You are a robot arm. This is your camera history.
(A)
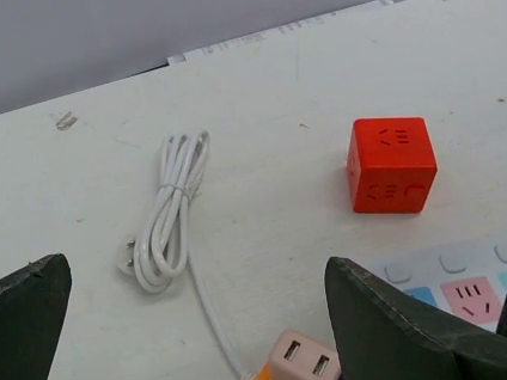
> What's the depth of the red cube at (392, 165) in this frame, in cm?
38.0
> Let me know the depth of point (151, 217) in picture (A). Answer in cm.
37.6
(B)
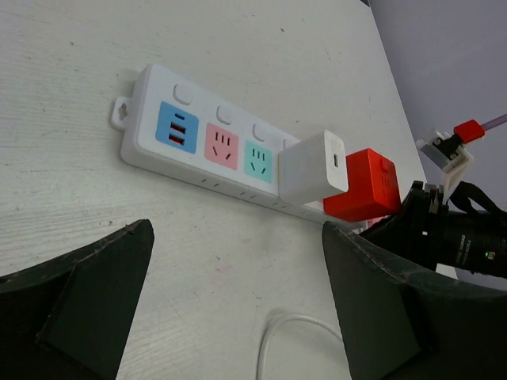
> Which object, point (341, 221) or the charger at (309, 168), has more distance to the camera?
point (341, 221)
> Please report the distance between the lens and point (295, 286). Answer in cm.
32.2
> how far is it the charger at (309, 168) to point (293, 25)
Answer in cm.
29.3
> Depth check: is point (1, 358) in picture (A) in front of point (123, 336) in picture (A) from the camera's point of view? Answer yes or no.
Yes.
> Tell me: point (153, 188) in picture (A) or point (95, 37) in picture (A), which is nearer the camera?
point (153, 188) in picture (A)
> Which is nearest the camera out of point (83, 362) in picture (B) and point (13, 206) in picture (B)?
point (83, 362) in picture (B)
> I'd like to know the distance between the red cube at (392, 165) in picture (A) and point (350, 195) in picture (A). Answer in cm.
6.1
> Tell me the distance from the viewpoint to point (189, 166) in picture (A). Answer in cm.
42.9
